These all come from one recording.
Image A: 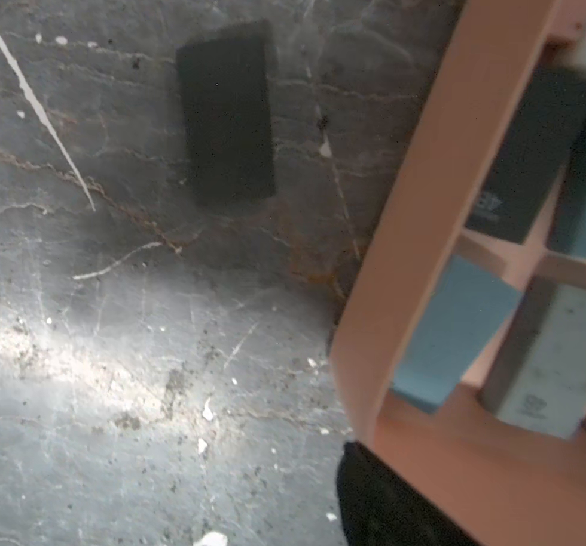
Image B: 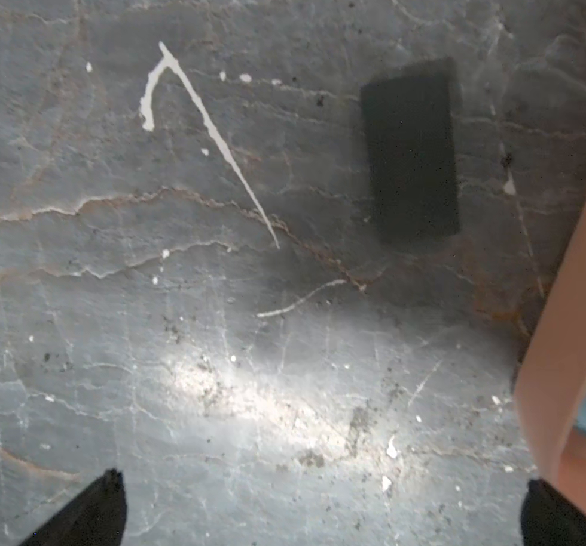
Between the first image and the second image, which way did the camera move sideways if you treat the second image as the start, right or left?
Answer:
right
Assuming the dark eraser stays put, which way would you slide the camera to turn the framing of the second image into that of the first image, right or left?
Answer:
right
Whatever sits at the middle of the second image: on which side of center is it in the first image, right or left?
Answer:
left
